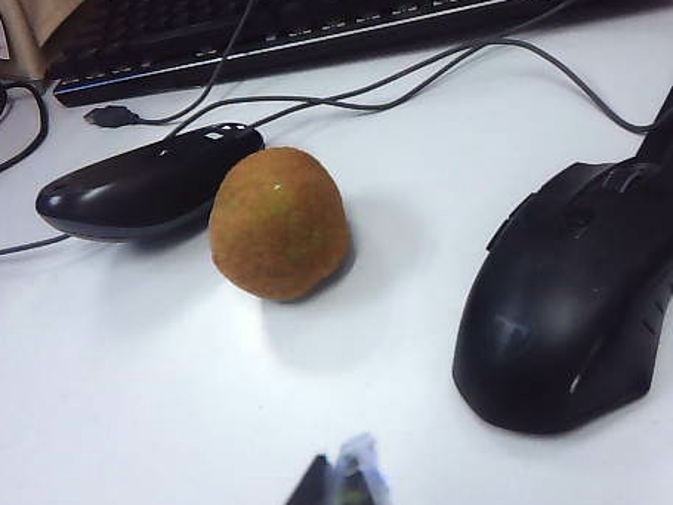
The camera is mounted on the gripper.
Which way do you tap the fuzzy brown kiwi at (277, 221), right or left in this view, to open the gap between it and the upside-down mouse at (145, 187)?
right
From the camera's view, the space between the bulky all-black mouse at (583, 292) and the upside-down mouse at (145, 187) lies on which side of the upside-down mouse at (145, 187), right or left?
right
If you sort the bulky all-black mouse at (583, 292) and the fuzzy brown kiwi at (277, 221) by x ascending, which is at index 0, the fuzzy brown kiwi at (277, 221) or the bulky all-black mouse at (583, 292)?
the fuzzy brown kiwi
